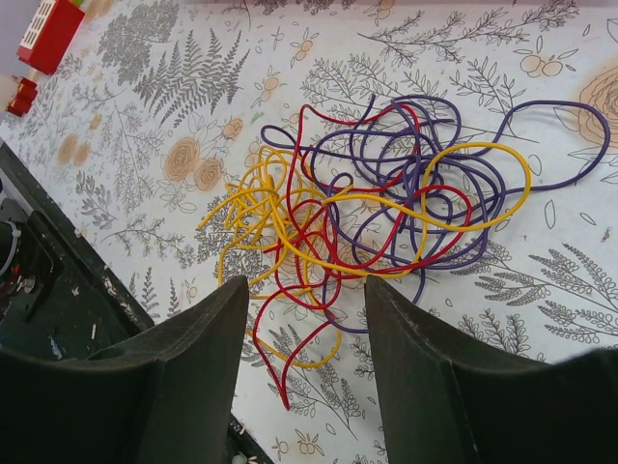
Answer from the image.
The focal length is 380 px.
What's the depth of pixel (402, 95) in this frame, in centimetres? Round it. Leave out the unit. 22
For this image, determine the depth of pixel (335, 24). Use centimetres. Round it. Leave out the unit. 26
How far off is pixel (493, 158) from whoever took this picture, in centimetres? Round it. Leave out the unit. 18
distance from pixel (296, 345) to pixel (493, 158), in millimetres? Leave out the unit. 142
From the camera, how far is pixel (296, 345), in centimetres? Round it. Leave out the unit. 21
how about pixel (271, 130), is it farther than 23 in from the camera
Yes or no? No.
